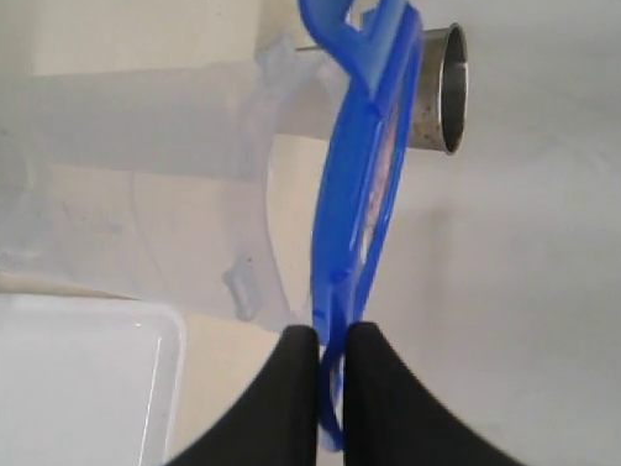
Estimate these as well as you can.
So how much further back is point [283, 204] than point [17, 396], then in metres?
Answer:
about 0.25 m
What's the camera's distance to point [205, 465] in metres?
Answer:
about 0.07 m
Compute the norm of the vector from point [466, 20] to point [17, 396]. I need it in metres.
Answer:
about 0.50 m
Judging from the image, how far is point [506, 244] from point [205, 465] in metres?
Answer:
about 0.51 m
